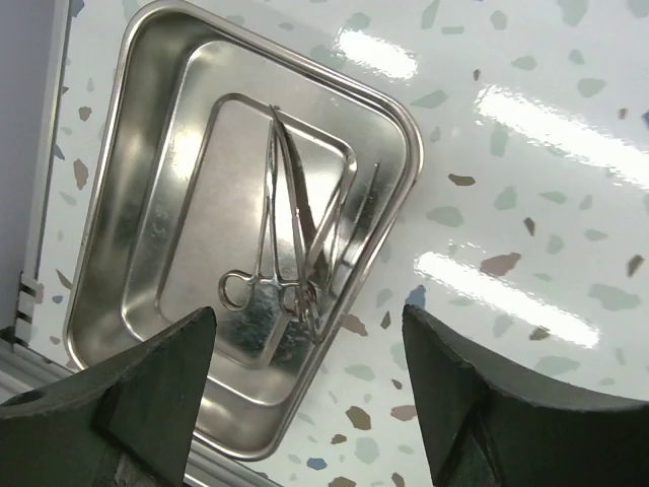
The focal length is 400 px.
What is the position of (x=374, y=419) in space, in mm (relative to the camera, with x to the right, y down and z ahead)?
(30, 120, 274)

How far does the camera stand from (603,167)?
0.199 meters

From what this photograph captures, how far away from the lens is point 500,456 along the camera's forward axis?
0.069 meters

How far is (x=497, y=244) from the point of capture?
0.728 ft

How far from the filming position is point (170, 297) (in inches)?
11.19

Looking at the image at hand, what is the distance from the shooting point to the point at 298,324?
26.1 cm

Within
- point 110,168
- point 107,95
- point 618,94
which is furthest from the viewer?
point 107,95

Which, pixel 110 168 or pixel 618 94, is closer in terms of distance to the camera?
pixel 618 94

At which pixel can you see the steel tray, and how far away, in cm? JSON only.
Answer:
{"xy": [172, 152], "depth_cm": 25.1}

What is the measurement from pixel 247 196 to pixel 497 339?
176 millimetres

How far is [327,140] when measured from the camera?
22.7cm

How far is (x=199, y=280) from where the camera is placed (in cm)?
27.4

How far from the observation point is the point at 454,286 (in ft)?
0.770

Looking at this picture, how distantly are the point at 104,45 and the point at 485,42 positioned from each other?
22.3cm

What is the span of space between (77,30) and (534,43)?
0.872 ft

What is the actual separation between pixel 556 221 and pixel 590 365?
90 mm

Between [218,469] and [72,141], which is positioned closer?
[72,141]

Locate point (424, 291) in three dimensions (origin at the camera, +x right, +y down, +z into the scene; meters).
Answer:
(0.057, 0.027, 0.240)
